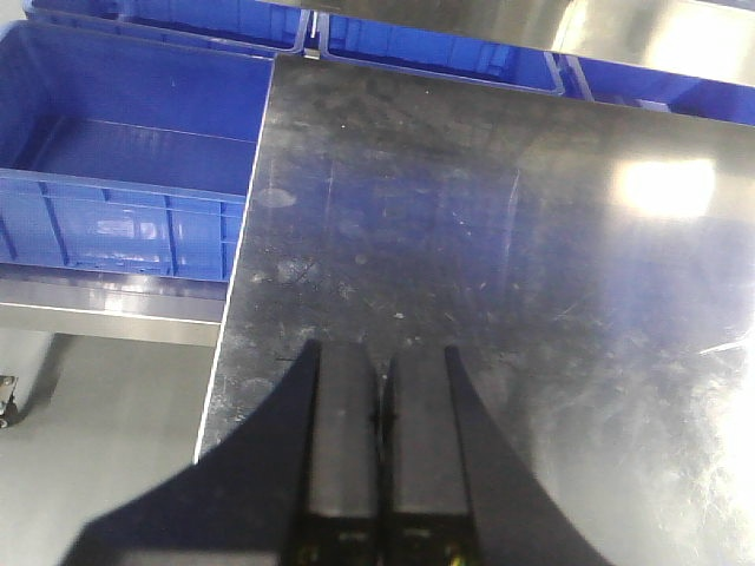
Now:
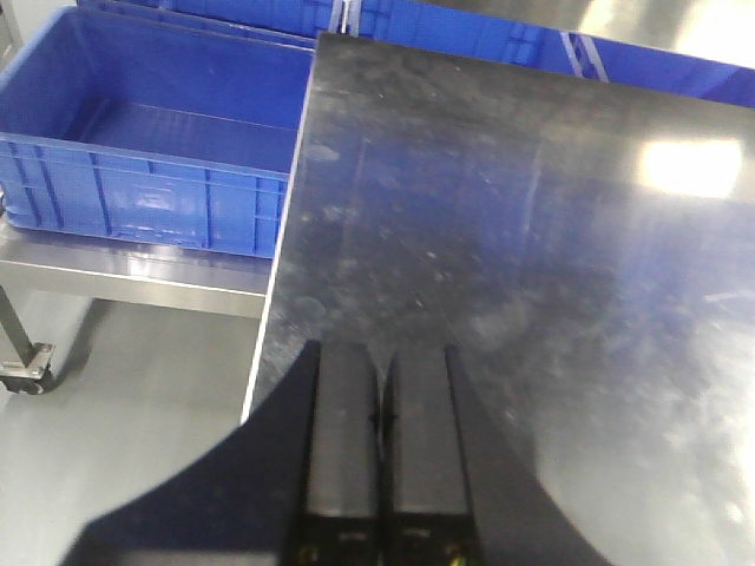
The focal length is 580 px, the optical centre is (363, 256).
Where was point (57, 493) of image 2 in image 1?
[25, 534]
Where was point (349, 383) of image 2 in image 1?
on the gripper
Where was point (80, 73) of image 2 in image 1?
[33, 91]
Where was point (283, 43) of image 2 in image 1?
[249, 53]
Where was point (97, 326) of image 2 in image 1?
[63, 353]
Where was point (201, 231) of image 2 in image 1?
[165, 258]
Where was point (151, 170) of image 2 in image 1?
[106, 197]
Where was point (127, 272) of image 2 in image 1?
[87, 305]
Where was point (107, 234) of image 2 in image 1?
[65, 263]
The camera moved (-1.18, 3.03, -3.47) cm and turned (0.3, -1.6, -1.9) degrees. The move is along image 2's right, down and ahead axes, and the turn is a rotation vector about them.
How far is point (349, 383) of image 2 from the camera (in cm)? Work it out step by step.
Match in image 1: it moves with the camera, so can't triangulate
Estimated depth ≈ 10.2 cm
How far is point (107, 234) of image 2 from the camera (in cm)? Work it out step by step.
Match in image 1: (65, 263)
Lens distortion: small
With the camera's turn undone = (65, 263) rotated by (-0.3, 1.6, 1.9) degrees = (85, 256)
Disparity in x = 85 - 107 = -22 px
Pixels from centre = 85 - 363 = -278 px
Depth = (focal length * move right - pixels from centre * move ahead) / disparity = (580 * (-1.18) - (-278) * (-3.47)) / (-22) = (-684.4 - 964.66) / (-22) = -1649.06 / (-22) = 75.0 cm
